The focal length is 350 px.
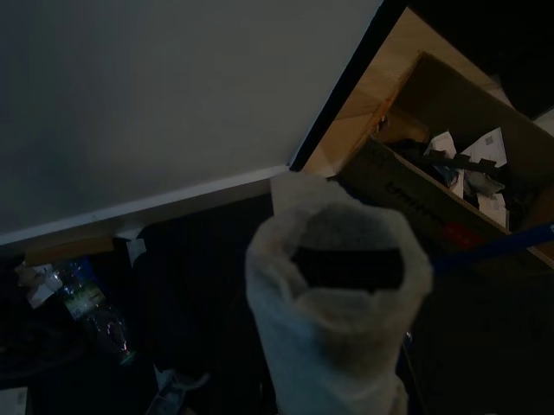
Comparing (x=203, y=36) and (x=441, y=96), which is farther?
(x=441, y=96)

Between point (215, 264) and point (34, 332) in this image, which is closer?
point (34, 332)

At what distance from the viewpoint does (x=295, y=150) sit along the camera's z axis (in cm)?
61.7

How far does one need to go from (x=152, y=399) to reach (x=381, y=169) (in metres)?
0.561

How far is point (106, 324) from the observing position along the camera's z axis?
540 millimetres

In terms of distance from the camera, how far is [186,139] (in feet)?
1.471

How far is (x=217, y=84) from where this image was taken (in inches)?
14.51

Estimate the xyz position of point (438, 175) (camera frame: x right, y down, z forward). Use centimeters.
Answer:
(35.8, -7.1, 79.6)

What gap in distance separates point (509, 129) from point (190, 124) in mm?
698

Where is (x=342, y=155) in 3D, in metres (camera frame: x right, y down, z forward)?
(0.143, -0.117, 0.812)

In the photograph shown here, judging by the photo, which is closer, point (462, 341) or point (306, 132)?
point (306, 132)

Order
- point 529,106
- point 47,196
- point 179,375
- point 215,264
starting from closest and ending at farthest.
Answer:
point 47,196
point 179,375
point 215,264
point 529,106

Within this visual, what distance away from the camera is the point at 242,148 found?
53.5 cm

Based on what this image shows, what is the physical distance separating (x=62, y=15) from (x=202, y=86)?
14.2 centimetres

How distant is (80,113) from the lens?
33.2cm

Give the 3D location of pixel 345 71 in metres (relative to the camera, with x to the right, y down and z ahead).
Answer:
(0.081, -0.166, 0.432)

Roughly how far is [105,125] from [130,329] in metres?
0.353

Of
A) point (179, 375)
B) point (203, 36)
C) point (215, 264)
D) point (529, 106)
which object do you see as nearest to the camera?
point (203, 36)

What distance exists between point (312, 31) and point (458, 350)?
65.1 centimetres

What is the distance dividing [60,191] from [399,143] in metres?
0.662

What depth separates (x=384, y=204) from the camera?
30.31 inches

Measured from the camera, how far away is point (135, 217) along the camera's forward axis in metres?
0.596

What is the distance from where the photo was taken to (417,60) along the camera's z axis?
2.472ft
